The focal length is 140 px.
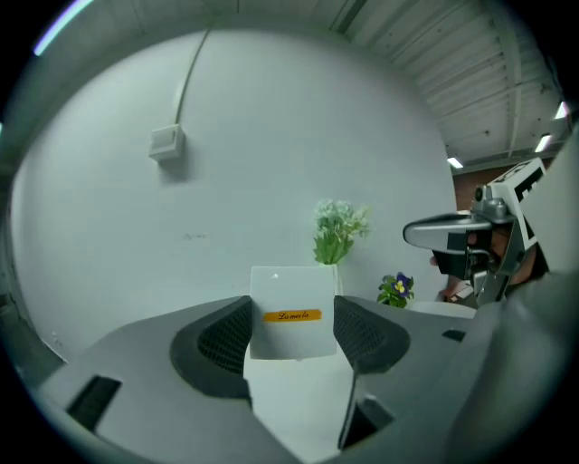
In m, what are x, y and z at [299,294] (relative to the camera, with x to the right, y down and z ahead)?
(0.006, 0.047, 0.094)

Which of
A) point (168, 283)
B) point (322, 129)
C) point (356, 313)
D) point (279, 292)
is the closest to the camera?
point (356, 313)

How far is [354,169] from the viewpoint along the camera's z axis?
441 mm

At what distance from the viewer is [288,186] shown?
38.3 cm

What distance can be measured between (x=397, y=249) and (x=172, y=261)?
83.0 centimetres

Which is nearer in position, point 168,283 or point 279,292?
point 279,292

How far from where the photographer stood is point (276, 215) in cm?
37.7

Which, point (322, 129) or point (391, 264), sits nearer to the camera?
point (322, 129)

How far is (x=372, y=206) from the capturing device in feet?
1.53

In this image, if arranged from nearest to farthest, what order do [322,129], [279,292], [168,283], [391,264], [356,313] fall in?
[356,313] → [279,292] → [168,283] → [322,129] → [391,264]

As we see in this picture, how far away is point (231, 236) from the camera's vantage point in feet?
1.14

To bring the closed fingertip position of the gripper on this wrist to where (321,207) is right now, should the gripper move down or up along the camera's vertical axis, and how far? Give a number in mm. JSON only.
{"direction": "up", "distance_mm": 99}

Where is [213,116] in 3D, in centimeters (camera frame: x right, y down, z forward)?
(-23.8, -34.8, 31.0)

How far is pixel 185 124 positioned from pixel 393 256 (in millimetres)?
912

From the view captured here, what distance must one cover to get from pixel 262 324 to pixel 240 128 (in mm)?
467

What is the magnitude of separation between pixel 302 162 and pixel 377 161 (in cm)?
34.0

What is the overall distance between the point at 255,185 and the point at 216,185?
0.11m

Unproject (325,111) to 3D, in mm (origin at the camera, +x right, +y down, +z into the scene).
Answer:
(127, -445, 404)

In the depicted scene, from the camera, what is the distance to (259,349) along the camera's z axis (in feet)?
0.26

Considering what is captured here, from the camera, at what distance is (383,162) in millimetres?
481

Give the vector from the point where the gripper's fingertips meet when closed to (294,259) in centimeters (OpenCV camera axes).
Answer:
(0.2, 3.2, 28.4)

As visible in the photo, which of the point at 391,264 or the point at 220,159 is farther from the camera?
the point at 391,264

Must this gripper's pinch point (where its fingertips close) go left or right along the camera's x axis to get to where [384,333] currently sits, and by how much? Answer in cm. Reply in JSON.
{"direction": "right", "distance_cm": 3.2}

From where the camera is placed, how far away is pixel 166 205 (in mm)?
296

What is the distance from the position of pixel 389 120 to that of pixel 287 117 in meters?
0.58

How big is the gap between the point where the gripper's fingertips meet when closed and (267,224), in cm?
28.1

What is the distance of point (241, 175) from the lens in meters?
0.35
